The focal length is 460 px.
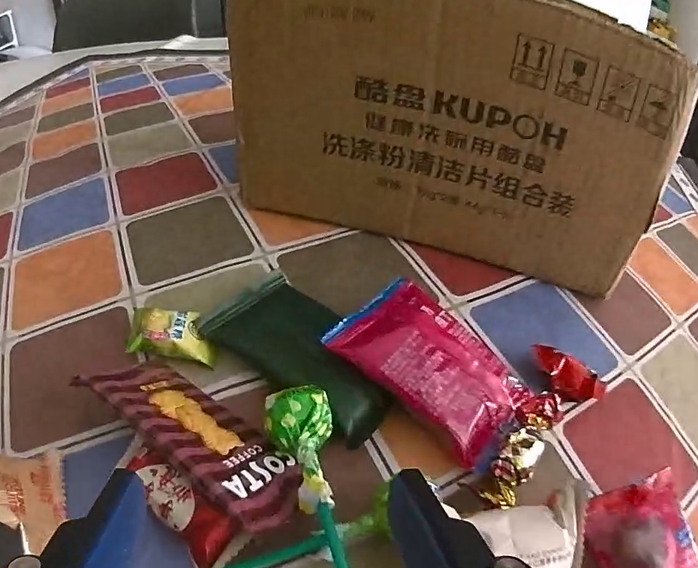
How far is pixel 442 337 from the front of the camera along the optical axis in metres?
0.186

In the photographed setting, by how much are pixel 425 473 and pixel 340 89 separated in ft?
0.573

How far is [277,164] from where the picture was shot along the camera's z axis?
251 millimetres

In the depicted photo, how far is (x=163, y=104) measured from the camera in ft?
1.416

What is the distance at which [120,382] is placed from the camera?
151mm

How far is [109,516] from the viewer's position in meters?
0.078

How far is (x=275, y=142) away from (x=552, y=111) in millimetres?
142

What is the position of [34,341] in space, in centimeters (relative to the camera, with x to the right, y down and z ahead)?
(-15.6, 2.5, 19.2)

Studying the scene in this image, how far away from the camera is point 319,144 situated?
0.236 meters

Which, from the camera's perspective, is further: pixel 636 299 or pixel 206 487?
pixel 636 299

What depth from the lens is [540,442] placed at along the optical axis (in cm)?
15.9

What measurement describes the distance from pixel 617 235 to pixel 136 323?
0.798 ft

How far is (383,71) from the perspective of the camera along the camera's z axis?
7.88 inches

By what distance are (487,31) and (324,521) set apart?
0.649 ft

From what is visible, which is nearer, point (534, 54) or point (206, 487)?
point (206, 487)

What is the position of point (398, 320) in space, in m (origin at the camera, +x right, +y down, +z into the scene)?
(0.021, 0.015, 0.190)

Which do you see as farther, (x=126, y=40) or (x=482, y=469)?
(x=126, y=40)

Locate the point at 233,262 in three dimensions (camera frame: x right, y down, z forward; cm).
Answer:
(-6.2, -1.2, 24.5)

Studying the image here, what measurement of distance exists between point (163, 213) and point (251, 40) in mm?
128

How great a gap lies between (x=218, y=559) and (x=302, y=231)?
0.189 meters

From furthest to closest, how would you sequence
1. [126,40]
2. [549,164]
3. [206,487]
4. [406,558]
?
[126,40]
[549,164]
[206,487]
[406,558]

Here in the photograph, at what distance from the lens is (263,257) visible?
25.0 cm

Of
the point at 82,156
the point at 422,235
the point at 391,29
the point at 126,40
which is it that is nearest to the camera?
the point at 391,29
